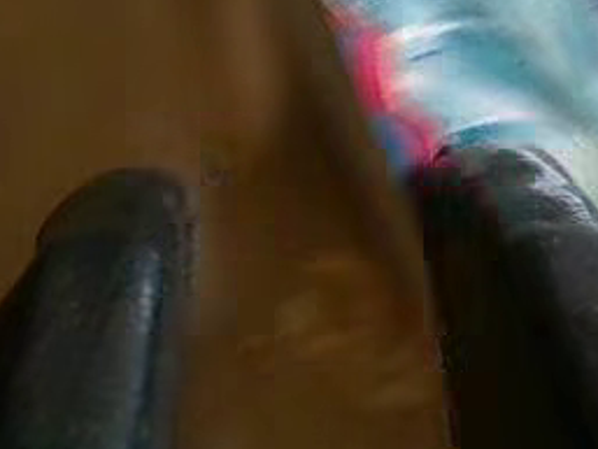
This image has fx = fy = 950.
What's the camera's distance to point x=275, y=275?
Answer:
0.110m.
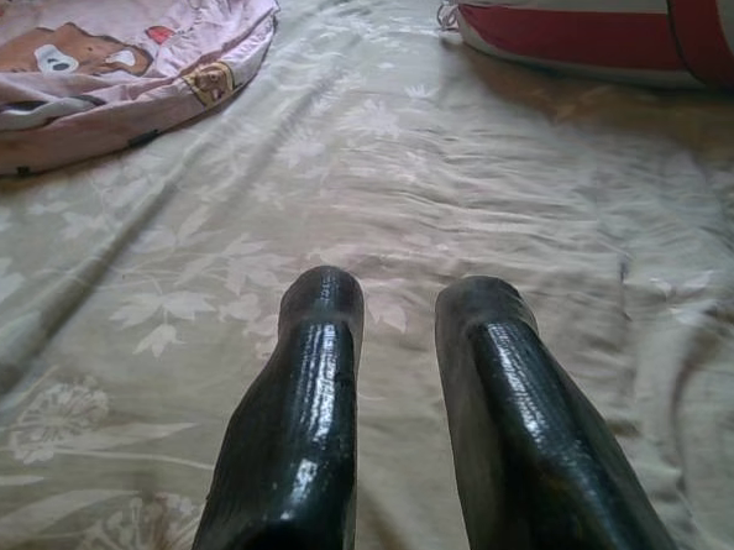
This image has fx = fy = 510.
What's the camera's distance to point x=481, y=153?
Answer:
0.576m.
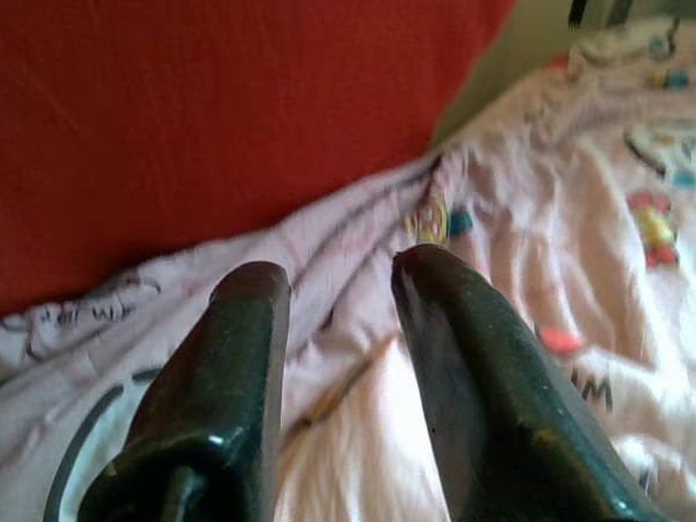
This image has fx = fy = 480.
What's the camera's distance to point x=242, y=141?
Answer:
0.387m.
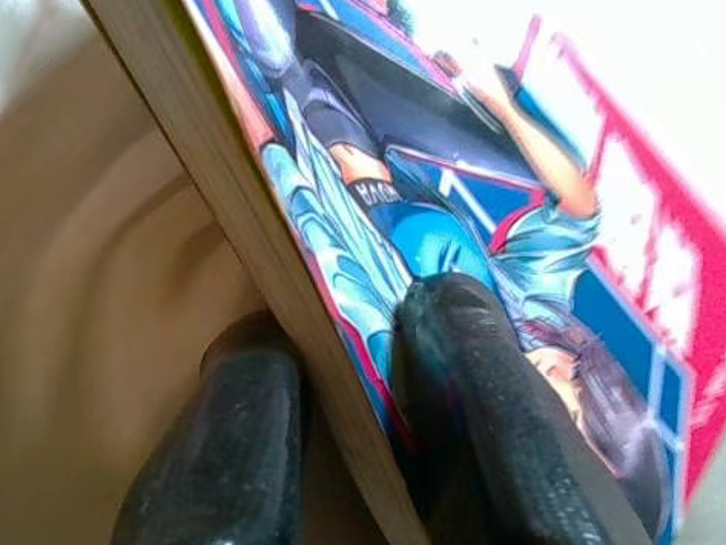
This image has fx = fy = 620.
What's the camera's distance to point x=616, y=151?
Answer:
0.171m.
